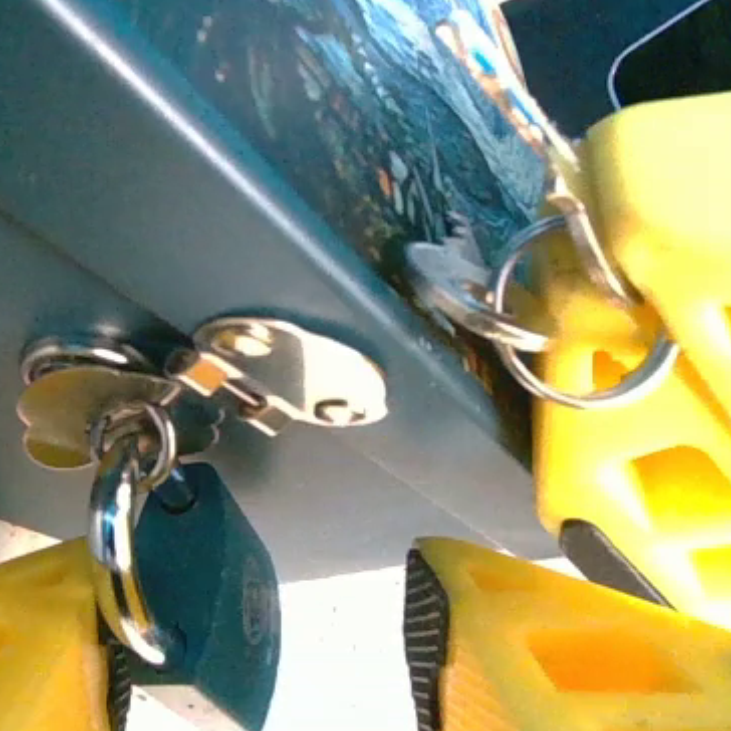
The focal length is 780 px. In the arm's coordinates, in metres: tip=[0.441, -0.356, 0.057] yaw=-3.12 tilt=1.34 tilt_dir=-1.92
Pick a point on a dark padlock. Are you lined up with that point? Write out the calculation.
Dark padlock: pixel (199, 583)
Going straight down, the gripper lands at: (269, 577)
Gap right in the picture ~ -0.011 m
Gap up in the picture ~ -0.004 m
Picture right, in the arm's axes = (cos(yaw), sin(yaw)) = (cos(-3.12), sin(-3.12)) = (-1.000, -0.022)
Picture up, in the arm's axes = (-sin(yaw), cos(yaw)) = (0.022, -1.000)
Move = gap right * picture right + gap up * picture up = -0.011 * (-1.000, -0.022) + (-0.004) * (0.022, -1.000) = (0.011, 0.004) m
Target = tip + move = (0.441, -0.356) + (0.011, 0.004) = (0.452, -0.352) m
Length of the move = sqrt(0.011**2 + 0.004**2) = 0.012 m
Lined up (within 0.02 m)? 0.012 < 0.02, so yes
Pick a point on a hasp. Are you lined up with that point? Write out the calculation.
Hasp: pixel (280, 376)
Going straight down, the gripper lands at: (269, 577)
Gap right in the picture ~ -0.034 m
Gap up in the picture ~ 0.003 m
Picture right, in the arm's axes = (cos(yaw), sin(yaw)) = (cos(-3.12), sin(-3.12)) = (-1.000, -0.022)
Picture up, in the arm's axes = (-sin(yaw), cos(yaw)) = (0.022, -1.000)
Move = gap right * picture right + gap up * picture up = -0.034 * (-1.000, -0.022) + 0.003 * (0.022, -1.000) = (0.034, -0.002) m
Target = tip + move = (0.441, -0.356) + (0.034, -0.002) = (0.475, -0.358) m
Length of the move = sqrt(0.034**2 + (-0.002)**2) = 0.034 m
Lined up (within 0.02 m)? 0.034 >= 0.02, so no
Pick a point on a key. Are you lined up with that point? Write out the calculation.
Key: pixel (456, 288)
Going straight down, the gripper lands at: (269, 577)
Gap right in the picture ~ -0.027 m (measured in the arm's xy plane; from this camera angle, the point appears right of the landing spot)
Gap up in the picture ~ 0.011 m
Picture right, in the arm's axes = (cos(yaw), sin(yaw)) = (cos(-3.12), sin(-3.12)) = (-1.000, -0.022)
Picture up, in the arm's axes = (-sin(yaw), cos(yaw)) = (0.022, -1.000)
Move = gap right * picture right + gap up * picture up = -0.027 * (-1.000, -0.022) + 0.011 * (0.022, -1.000) = (0.027, -0.010) m
Target = tip + move = (0.441, -0.356) + (0.027, -0.010) = (0.468, -0.366) m
Length of the move = sqrt(0.027**2 + (-0.010)**2) = 0.029 m
Lined up (within 0.02 m)? 0.029 >= 0.02, so no
